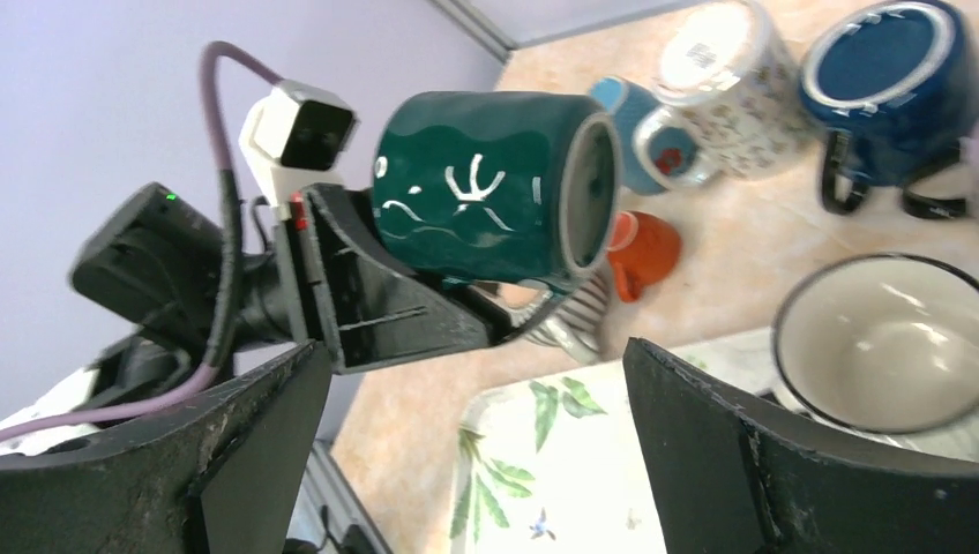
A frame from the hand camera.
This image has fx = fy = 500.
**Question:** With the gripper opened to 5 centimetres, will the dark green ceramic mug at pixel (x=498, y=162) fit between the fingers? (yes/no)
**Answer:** no

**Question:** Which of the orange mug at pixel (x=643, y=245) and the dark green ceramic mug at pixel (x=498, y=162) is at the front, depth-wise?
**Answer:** the dark green ceramic mug

